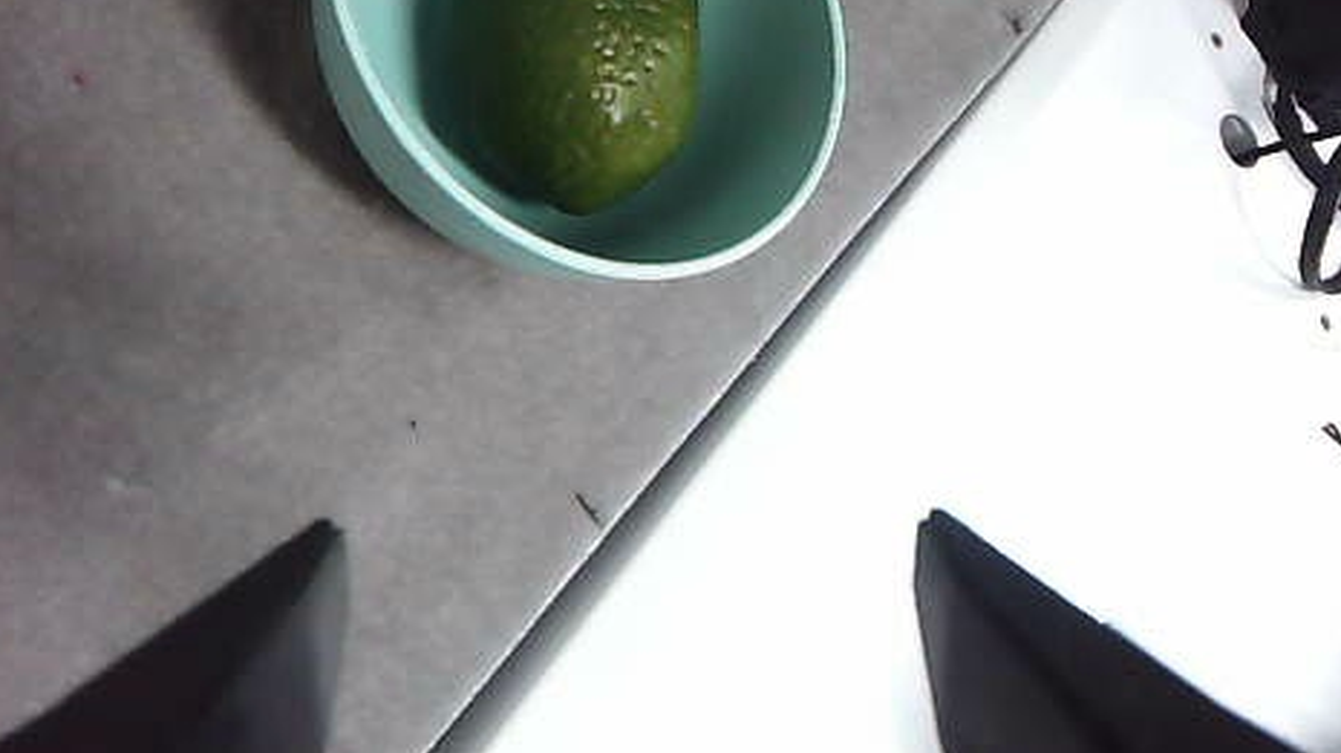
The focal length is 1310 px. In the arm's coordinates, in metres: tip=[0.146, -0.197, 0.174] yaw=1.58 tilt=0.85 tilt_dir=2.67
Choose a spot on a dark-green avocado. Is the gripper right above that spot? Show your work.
Dark-green avocado: at (572, 30)
Spot straight below the gripper: (266, 656)
Error right in the image: about 0.037 m
Error up in the image: about 0.118 m
Image right, in the arm's axes = (cos(yaw), sin(yaw)) = (cos(1.58), sin(1.58)) = (-0.009, 1.000)
Image up, in the arm's axes = (-sin(yaw), cos(yaw)) = (-1.000, -0.009)
Move = error right * image right + error up * image up = 0.037 * (-0.009, 1.000) + 0.118 * (-1.000, -0.009) = (-0.118, 0.036) m
Target = tip + move = (0.146, -0.197) + (-0.118, 0.036) = (0.028, -0.161) m
Length of the move = sqrt((-0.118)^2 + 0.036^2) = 0.123 m
Lined up (within 0.02 m)? 0.123 >= 0.02, so no
